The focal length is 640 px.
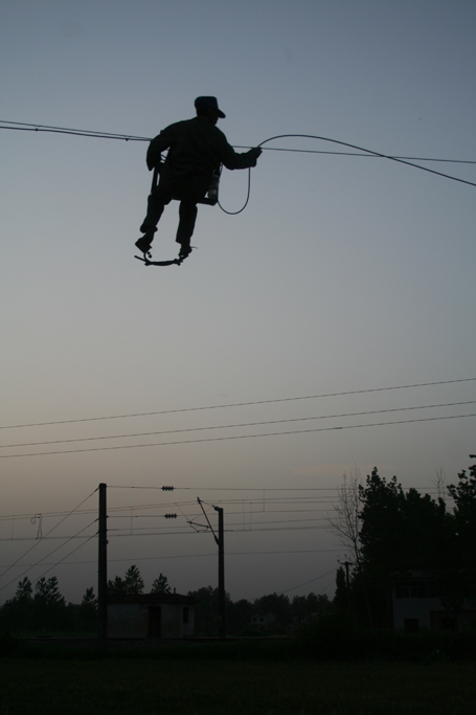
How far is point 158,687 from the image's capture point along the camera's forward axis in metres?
13.4

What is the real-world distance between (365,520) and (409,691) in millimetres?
38350

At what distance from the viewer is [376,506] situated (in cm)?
5081

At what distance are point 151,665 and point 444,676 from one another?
28.2ft

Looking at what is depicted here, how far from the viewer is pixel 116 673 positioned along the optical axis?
16.8m

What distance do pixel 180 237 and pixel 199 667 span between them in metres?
15.2

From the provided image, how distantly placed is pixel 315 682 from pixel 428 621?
48065mm

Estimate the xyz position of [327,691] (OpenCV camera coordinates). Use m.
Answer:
(1.73, 6.41, 12.38)

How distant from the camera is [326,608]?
21359 millimetres

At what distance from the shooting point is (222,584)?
3105cm

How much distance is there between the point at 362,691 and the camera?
1251cm

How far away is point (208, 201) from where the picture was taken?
294 inches

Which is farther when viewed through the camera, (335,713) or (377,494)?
(377,494)

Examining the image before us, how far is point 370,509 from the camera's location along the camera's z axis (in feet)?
166

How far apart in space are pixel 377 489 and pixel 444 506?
22.2ft

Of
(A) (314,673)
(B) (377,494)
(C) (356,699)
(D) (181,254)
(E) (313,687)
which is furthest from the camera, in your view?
(B) (377,494)

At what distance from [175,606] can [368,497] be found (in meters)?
17.2

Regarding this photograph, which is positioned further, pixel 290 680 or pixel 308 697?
pixel 290 680

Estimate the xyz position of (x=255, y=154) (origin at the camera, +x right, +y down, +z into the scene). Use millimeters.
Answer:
(217, -2471, 7848)

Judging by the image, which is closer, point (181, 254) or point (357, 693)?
point (181, 254)

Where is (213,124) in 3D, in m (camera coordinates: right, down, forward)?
(-0.28, -2.69, 7.44)

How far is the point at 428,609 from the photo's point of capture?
57.5 meters

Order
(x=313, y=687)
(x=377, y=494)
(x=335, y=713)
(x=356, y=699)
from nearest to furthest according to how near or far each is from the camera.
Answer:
(x=335, y=713)
(x=356, y=699)
(x=313, y=687)
(x=377, y=494)
